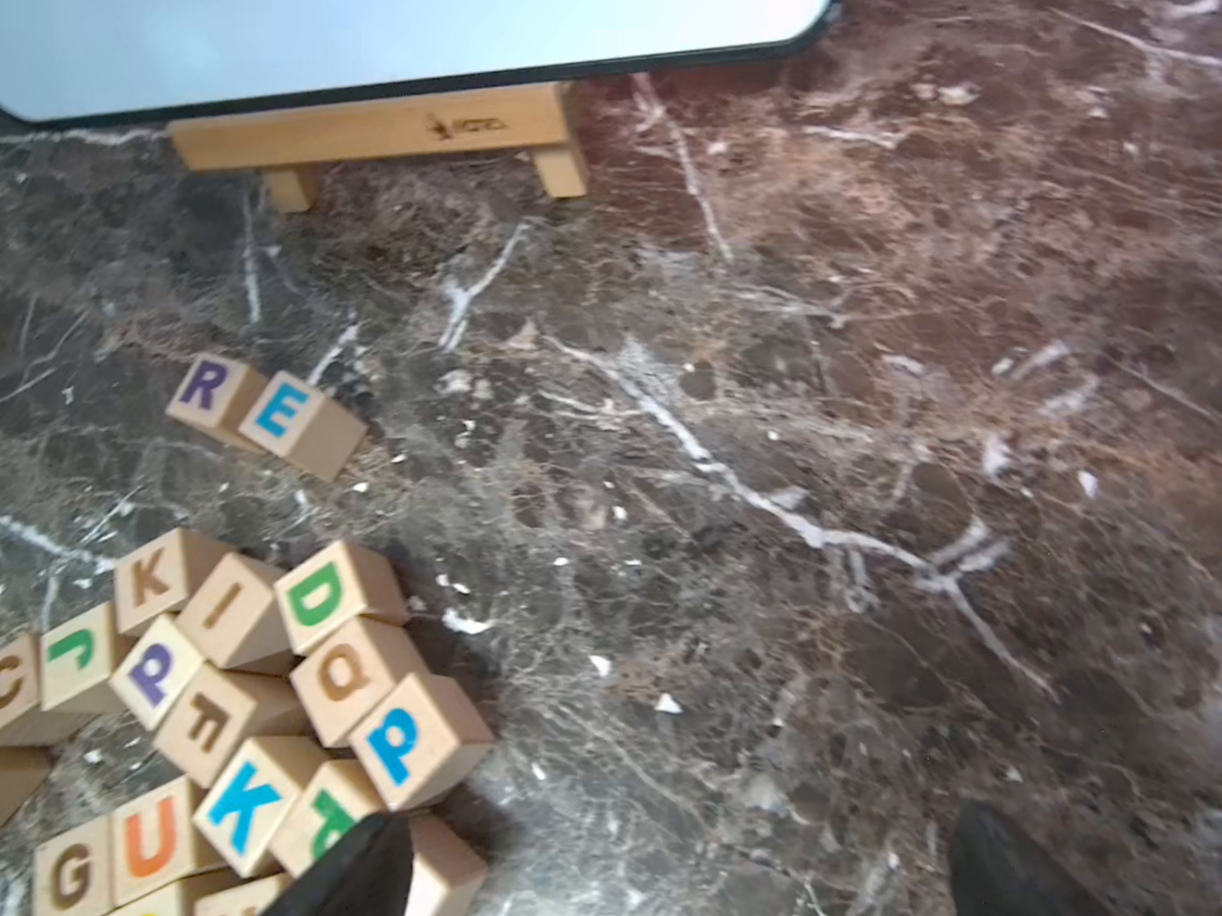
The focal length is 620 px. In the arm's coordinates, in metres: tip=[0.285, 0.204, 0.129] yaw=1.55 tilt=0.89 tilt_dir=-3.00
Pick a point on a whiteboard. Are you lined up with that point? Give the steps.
Whiteboard: pixel (113, 13)
Where the gripper would land if lowered straight down: (741, 802)
Error right in the image ≈ -0.254 m
Error up in the image ≈ 0.288 m
Image right, in the arm's axes = (cos(yaw), sin(yaw)) = (cos(1.55), sin(1.55)) = (0.021, 1.000)
Image up, in the arm's axes = (-sin(yaw), cos(yaw)) = (-1.000, 0.021)
Move = error right × image right + error up × image up = -0.254 × (0.021, 1.000) + 0.288 × (-1.000, 0.021) = (-0.293, -0.248) m
Target = tip + move = (0.285, 0.204) + (-0.293, -0.248) = (-0.008, -0.044) m
Distance to move = √((-0.293)² + (-0.248)²) = 0.384 m
Lined up (within 0.02 m)? 0.384 ≥ 0.02, so no
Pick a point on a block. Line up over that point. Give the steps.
Block: pixel (366, 658)
Where the gripper would land if lowered straight down: (741, 802)
Error right in the image ≈ -0.125 m
Error up in the image ≈ 0.041 m
Image right, in the arm's axes = (cos(yaw), sin(yaw)) = (cos(1.55), sin(1.55)) = (0.021, 1.000)
Image up, in the arm's axes = (-sin(yaw), cos(yaw)) = (-1.000, 0.021)
Move = error right × image right + error up × image up = -0.125 × (0.021, 1.000) + 0.041 × (-1.000, 0.021) = (-0.044, -0.124) m
Target = tip + move = (0.285, 0.204) + (-0.044, -0.124) = (0.241, 0.080) m
Distance to move = √((-0.044)² + (-0.124)²) = 0.132 m
Lined up to begin with (within 0.02 m)? 0.132 ≥ 0.02, so no
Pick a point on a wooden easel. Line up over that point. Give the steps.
Wooden easel: pixel (285, 144)
Where the gripper would land if lowered straight down: (741, 802)
Error right in the image ≈ -0.190 m
Error up in the image ≈ 0.247 m
Image right, in the arm's axes = (cos(yaw), sin(yaw)) = (cos(1.55), sin(1.55)) = (0.021, 1.000)
Image up, in the arm's axes = (-sin(yaw), cos(yaw)) = (-1.000, 0.021)
Move = error right × image right + error up × image up = -0.190 × (0.021, 1.000) + 0.247 × (-1.000, 0.021) = (-0.251, -0.185) m
Target = tip + move = (0.285, 0.204) + (-0.251, -0.185) = (0.034, 0.019) m
Distance to move = √((-0.251)² + (-0.185)²) = 0.312 m
Lined up to begin with (within 0.02 m)? 0.312 ≥ 0.02, so no
